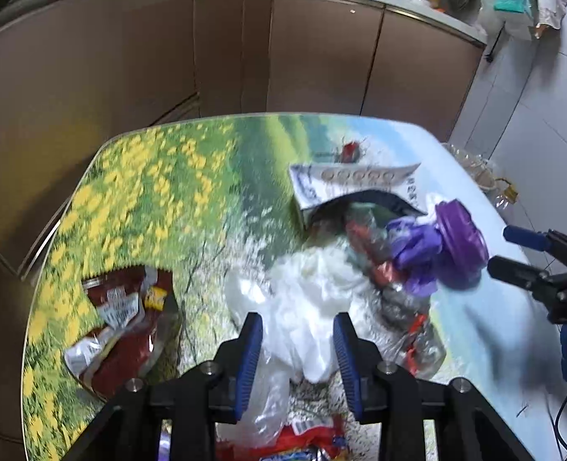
<question>Find the distance between the point at (100,321) and the camera.</question>
<answer>158 mm</answer>
<question>Find the distance between the point at (273,201) and the camera.</question>
<answer>249 mm</answer>
<question>Find the distance between the point at (89,201) and the camera.</question>
<answer>246 mm</answer>
